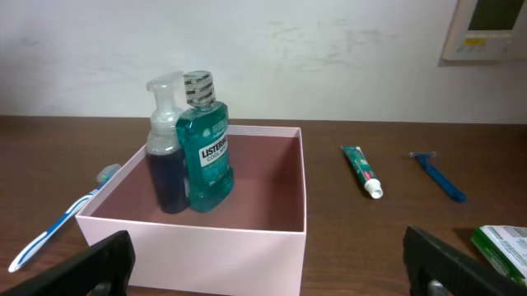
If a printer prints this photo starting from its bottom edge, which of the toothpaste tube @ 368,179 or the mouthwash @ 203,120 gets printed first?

The toothpaste tube

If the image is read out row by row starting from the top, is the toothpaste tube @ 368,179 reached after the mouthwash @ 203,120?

Yes

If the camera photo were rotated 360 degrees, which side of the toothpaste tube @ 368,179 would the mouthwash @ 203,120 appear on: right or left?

Left

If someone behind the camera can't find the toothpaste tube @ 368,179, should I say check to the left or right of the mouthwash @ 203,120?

Right

